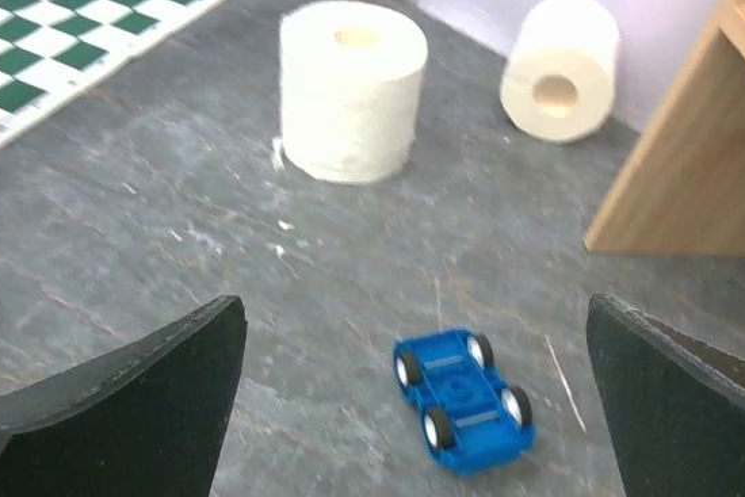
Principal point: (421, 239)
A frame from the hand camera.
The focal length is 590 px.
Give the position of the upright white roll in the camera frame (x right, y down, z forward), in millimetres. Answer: (-49, -106, 416)
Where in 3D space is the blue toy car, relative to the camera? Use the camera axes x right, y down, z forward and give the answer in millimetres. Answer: (24, 94, 340)
